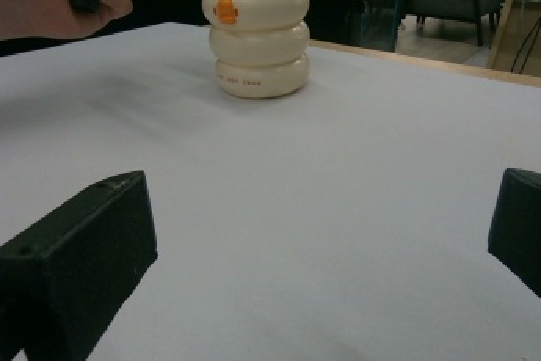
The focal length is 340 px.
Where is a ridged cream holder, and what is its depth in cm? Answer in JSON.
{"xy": [259, 30], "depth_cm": 30.8}
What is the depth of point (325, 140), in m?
0.277
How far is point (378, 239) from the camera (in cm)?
18.7
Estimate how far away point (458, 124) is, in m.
0.291
